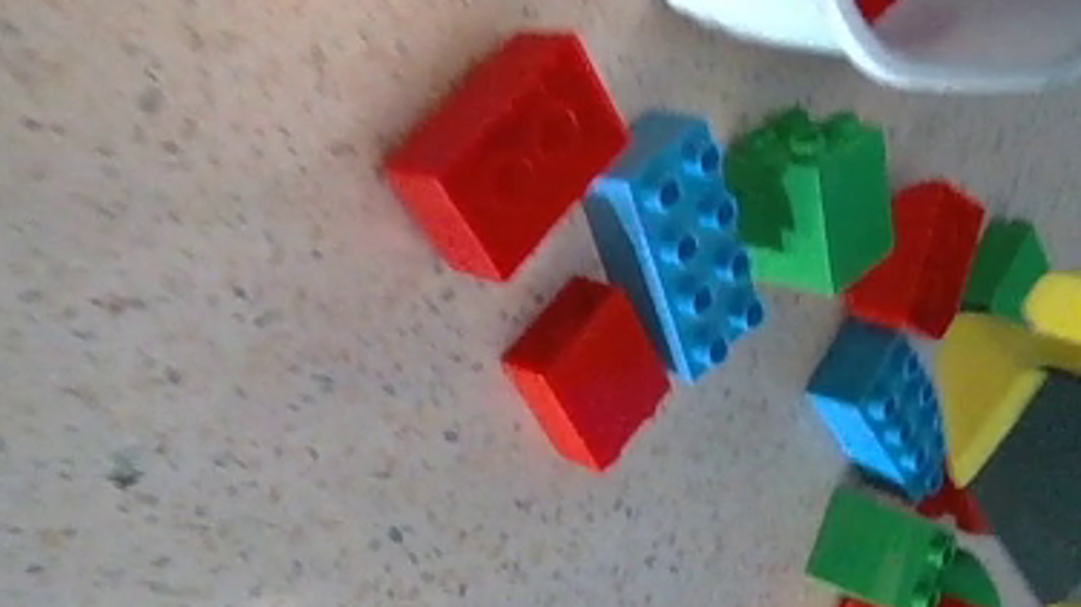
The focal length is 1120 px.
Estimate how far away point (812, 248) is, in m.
0.30
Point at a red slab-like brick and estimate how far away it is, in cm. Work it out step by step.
Location: (527, 130)
Opposite edges: (429, 234), (594, 69)
Size in the image = √((594 - 429)² + (234 - 69)²) = 233 px
Actual size ≈ 5.2 cm
Distance from the camera = focal length × actual size / size in the image = 1120 × 5.2 / 233 = 25.0 cm
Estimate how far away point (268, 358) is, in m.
0.23
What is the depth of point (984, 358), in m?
0.26
